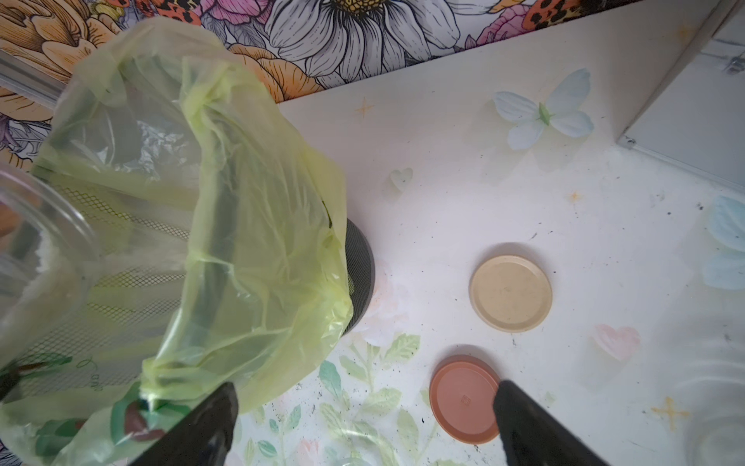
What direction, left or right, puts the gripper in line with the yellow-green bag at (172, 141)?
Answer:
Looks like left.
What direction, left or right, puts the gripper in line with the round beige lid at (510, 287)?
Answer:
Looks like right.
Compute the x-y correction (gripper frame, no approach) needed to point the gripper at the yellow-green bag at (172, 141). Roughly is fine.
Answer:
It's 16 centimeters to the left and 6 centimeters up.
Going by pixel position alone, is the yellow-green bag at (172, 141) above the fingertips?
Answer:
Yes.
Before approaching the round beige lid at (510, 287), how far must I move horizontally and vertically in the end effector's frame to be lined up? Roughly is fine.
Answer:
To center the round beige lid at (510, 287) on the tool axis, the gripper moves 16 centimeters to the right and 8 centimeters down.
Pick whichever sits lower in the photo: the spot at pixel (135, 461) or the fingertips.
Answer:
The spot at pixel (135, 461) is lower in the photo.
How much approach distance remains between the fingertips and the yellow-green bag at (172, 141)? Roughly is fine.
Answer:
16 centimeters from the fingertips.
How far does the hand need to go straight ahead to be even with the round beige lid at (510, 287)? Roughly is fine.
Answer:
About 18 centimeters along the axis.
